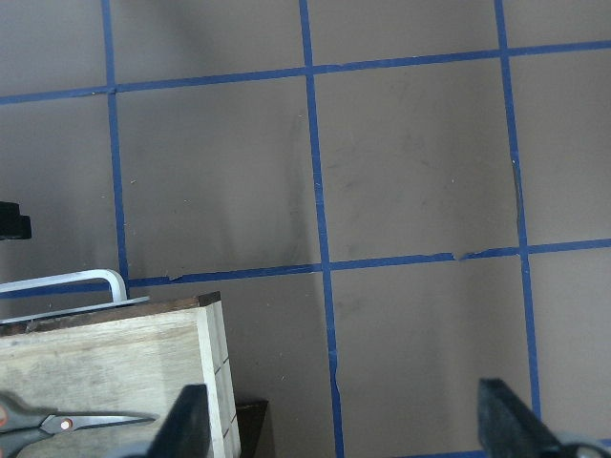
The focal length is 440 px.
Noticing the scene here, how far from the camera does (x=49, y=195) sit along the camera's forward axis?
53.9 centimetres

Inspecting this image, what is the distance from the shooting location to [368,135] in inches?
21.13

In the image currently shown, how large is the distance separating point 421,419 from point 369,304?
15.0 centimetres

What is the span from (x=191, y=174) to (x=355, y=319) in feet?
0.868

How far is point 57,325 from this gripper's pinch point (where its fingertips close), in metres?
0.283

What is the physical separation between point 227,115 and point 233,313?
240 mm

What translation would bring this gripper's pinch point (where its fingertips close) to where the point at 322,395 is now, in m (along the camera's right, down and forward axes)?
(0.006, 0.140, 0.371)

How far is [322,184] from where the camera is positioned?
0.536 meters

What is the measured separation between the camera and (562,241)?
53.2 cm

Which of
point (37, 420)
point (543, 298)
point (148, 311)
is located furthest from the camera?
point (543, 298)

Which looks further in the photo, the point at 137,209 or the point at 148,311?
the point at 137,209

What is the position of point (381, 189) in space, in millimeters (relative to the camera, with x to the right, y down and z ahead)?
(90, -50, 535)

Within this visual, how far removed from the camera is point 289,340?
0.533 meters

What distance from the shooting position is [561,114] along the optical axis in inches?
21.04

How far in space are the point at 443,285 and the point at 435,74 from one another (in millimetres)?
255

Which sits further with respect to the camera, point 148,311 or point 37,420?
point 37,420

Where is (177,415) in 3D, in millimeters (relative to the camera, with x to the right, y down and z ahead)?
(-36, 52, 124)

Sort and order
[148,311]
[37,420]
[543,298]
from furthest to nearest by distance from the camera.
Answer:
[543,298]
[37,420]
[148,311]

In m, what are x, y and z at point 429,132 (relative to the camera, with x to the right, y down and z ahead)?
(0.148, -0.119, 0.536)

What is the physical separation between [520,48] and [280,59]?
0.293 metres

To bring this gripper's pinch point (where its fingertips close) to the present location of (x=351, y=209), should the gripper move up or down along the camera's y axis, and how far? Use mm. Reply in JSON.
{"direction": "up", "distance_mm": 83}

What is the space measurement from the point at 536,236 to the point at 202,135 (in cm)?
42.0

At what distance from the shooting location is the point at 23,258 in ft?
1.764

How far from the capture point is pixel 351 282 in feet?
1.750

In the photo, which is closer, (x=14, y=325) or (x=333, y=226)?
(x=14, y=325)

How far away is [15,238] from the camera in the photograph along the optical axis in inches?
14.84

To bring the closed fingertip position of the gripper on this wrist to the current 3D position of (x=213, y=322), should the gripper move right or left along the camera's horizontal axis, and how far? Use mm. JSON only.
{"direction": "left", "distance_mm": 94}
